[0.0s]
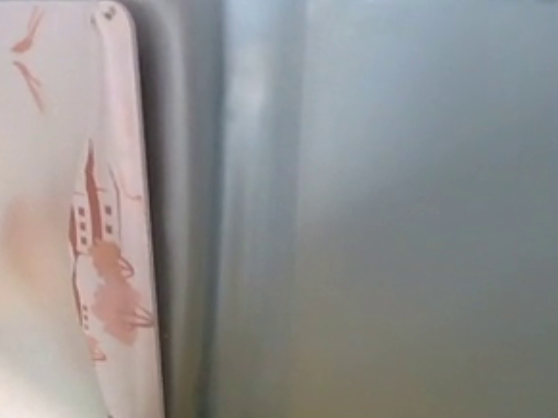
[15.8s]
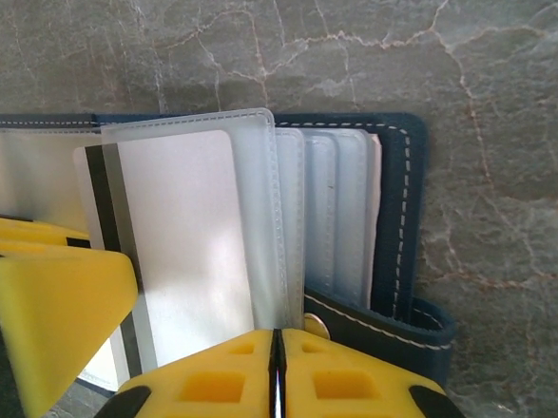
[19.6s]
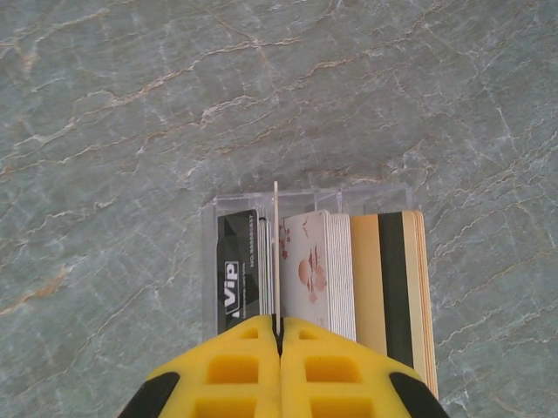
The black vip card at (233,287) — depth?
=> It's 19.2 cm away.
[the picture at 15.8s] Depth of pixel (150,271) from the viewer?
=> Close to 10.5 cm.
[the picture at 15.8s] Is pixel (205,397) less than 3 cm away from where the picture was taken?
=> no
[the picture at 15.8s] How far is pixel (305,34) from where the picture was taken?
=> The depth is 8.7 cm.
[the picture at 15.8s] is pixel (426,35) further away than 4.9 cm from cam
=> yes
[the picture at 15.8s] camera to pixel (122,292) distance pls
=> Roughly 10.2 cm.
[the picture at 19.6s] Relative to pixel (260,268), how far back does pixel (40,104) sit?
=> That's about 6.7 cm.
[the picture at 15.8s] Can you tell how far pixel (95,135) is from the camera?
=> Pixel (95,135) sits about 11.8 cm away.
